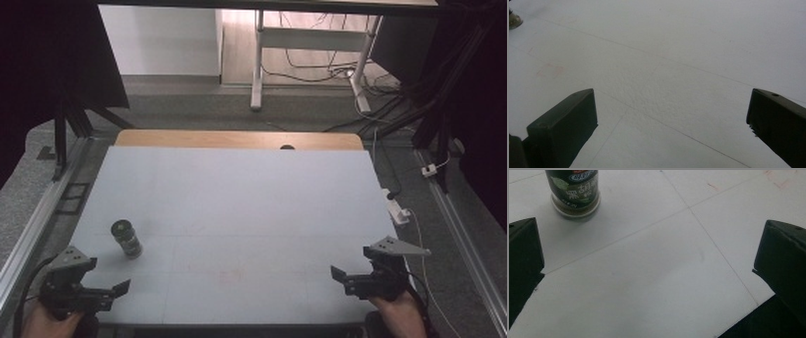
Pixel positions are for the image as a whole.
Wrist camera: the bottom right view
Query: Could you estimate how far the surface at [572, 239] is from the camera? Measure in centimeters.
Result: 17.0
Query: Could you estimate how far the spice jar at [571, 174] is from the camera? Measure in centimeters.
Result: 12.8
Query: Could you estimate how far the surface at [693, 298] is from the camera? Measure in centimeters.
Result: 17.7
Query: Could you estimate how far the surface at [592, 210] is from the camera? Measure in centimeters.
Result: 17.7
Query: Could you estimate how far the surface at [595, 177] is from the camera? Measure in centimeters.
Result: 14.6
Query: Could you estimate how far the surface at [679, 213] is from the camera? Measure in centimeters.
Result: 20.4
